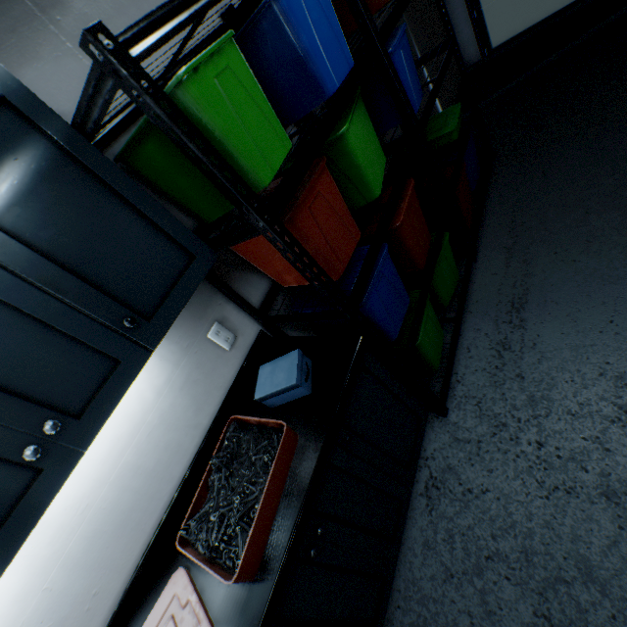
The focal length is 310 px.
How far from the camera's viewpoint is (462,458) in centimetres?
158

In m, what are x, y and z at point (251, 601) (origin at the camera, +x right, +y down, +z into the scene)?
(-0.18, 0.82, 0.90)

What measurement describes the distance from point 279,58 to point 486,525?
2.11 metres

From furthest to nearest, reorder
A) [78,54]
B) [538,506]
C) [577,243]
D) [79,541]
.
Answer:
1. [577,243]
2. [538,506]
3. [78,54]
4. [79,541]

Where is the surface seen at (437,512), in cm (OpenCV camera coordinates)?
(60, 96, 151)

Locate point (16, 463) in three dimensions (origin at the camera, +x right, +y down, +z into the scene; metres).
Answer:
(-0.69, 0.35, 0.73)

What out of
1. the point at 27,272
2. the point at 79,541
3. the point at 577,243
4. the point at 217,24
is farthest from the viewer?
the point at 577,243

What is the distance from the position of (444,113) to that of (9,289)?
9.39ft

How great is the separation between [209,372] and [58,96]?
1142 millimetres

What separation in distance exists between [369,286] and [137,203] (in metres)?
0.89

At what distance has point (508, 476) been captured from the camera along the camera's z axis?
143 cm

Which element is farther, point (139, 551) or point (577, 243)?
point (577, 243)

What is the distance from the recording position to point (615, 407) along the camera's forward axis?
1342 millimetres

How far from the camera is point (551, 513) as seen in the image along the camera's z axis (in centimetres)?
127

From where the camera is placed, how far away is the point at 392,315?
4.98 ft

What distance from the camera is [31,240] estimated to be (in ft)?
2.54

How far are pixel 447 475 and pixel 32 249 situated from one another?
186 centimetres

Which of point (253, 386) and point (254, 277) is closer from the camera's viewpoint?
point (253, 386)

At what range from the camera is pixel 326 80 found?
124 cm

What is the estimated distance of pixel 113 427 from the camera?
1.14 m

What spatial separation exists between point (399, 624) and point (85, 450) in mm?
1487

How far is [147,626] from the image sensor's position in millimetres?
1046

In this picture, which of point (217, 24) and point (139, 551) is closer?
point (139, 551)
